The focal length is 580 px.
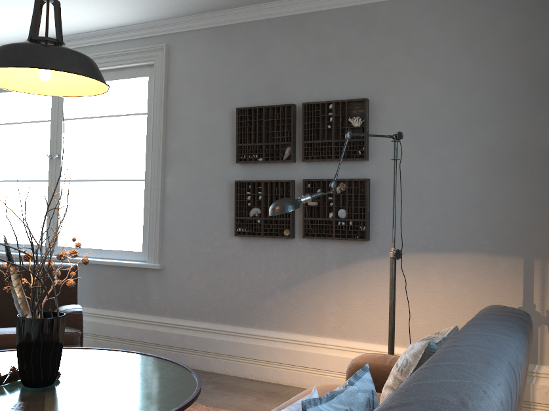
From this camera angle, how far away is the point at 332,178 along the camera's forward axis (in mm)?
4042

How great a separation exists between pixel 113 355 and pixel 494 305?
1.73 metres

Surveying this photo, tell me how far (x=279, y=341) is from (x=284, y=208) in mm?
1749

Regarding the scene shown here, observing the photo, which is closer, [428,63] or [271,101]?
[428,63]

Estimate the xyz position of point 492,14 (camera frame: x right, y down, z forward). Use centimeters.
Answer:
(135, -118, 361)

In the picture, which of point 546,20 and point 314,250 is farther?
point 314,250

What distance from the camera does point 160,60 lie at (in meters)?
4.72

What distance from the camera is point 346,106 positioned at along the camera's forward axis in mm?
3934

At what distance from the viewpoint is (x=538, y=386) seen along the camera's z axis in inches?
133

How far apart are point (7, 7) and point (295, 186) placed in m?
2.63

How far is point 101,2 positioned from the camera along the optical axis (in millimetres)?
4296

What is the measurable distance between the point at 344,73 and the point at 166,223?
72.0 inches

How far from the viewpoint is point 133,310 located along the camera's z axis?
4777mm

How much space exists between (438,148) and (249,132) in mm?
1370

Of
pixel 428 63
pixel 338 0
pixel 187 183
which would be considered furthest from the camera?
pixel 187 183

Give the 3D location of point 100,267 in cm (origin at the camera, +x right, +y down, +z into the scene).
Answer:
(-149, 53, 496)

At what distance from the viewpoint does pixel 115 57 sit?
16.2 feet

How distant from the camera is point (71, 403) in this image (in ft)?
6.69

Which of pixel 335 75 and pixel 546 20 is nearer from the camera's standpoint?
pixel 546 20

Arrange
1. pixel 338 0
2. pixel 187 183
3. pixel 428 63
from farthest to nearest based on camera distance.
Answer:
pixel 187 183 → pixel 338 0 → pixel 428 63

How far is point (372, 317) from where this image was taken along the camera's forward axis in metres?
3.88

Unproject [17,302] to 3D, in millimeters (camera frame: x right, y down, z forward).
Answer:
(-973, 367, 2187)

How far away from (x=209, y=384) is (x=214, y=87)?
7.25ft
